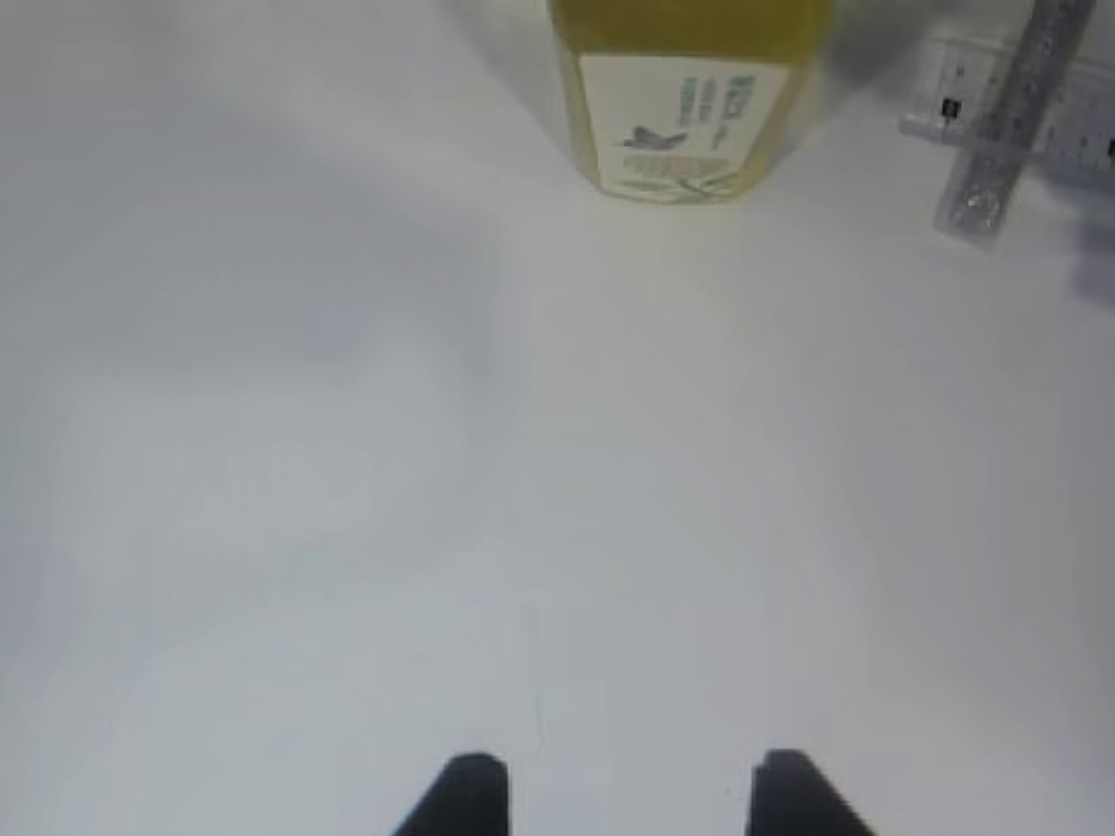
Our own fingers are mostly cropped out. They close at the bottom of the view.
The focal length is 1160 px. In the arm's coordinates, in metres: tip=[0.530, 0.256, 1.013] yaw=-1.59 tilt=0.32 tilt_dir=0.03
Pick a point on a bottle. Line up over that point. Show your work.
Bottle: pixel (681, 83)
Spot straight below the gripper: (627, 593)
Error right in the image ≈ 0.010 m
Error up in the image ≈ 0.121 m
Image right, in the arm's axes = (cos(yaw), sin(yaw)) = (cos(-1.59), sin(-1.59)) = (-0.019, -1.000)
Image up, in the arm's axes = (-sin(yaw), cos(yaw)) = (1.000, -0.019)
Move = error right × image right + error up × image up = 0.010 × (-0.019, -1.000) + 0.121 × (1.000, -0.019) = (0.121, -0.012) m
New position = tip + move = (0.530, 0.256) + (0.121, -0.012) = (0.651, 0.244) m
Distance to move = √(0.121² + (-0.012)²) = 0.122 m
Lined up already (within 0.02 m)? 0.122 ≥ 0.02, so no
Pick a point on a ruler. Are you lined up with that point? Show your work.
Ruler: pixel (1021, 107)
Spot straight below the gripper: (627, 593)
Error right in the image ≈ 0.117 m
Error up in the image ≈ 0.149 m
Image right, in the arm's axes = (cos(yaw), sin(yaw)) = (cos(-1.59), sin(-1.59)) = (-0.019, -1.000)
Image up, in the arm's axes = (-sin(yaw), cos(yaw)) = (1.000, -0.019)
Move = error right × image right + error up × image up = 0.117 × (-0.019, -1.000) + 0.149 × (1.000, -0.019) = (0.147, -0.120) m
New position = tip + move = (0.530, 0.256) + (0.147, -0.120) = (0.677, 0.136) m
Distance to move = √(0.147² + (-0.120)²) = 0.190 m
Lined up (within 0.02 m)? 0.190 ≥ 0.02, so no
